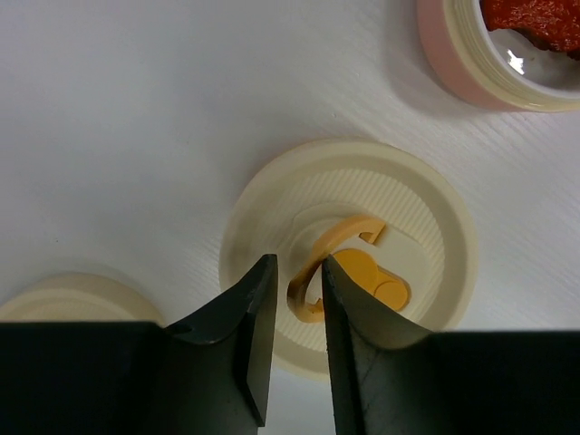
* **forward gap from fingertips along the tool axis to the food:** 95 mm.
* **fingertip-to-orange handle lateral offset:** Right by 31 mm.
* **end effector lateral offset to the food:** Right by 117 mm.
